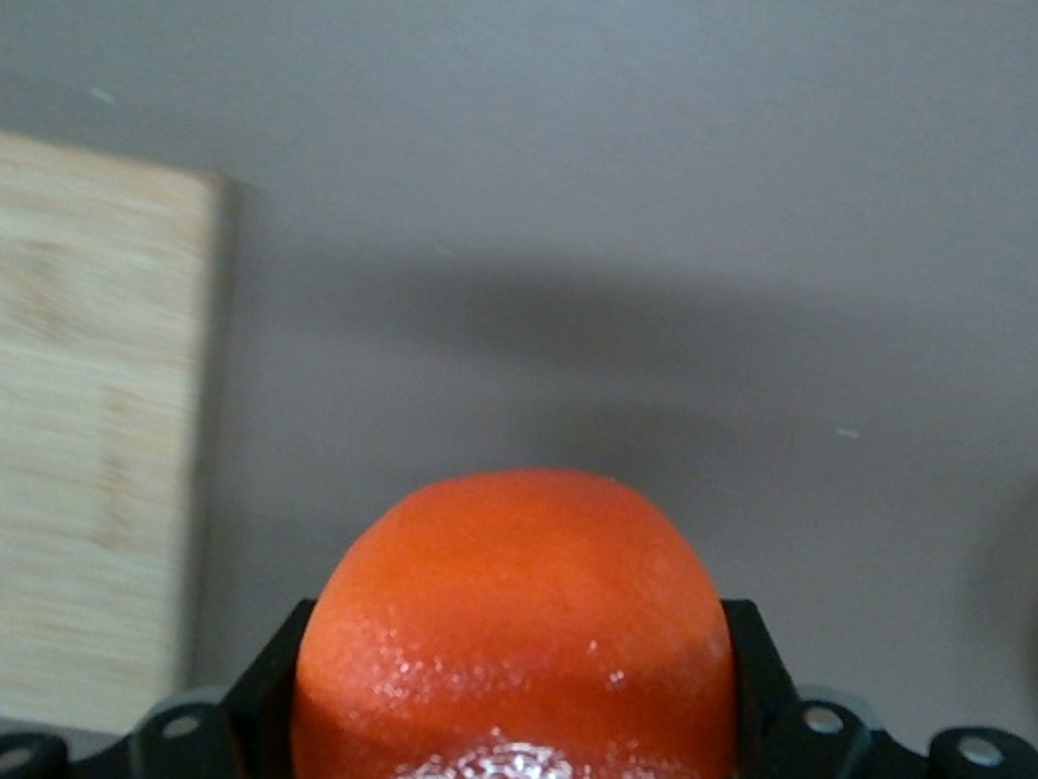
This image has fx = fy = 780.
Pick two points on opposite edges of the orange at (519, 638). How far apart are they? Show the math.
Real size ≈ 7.1 cm
Edge pixels: (304, 638), (727, 638)
Size in the image = 727 - 304 = 423 px
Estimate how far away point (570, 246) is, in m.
0.296
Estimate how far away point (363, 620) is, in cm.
12.4
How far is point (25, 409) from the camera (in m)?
0.292
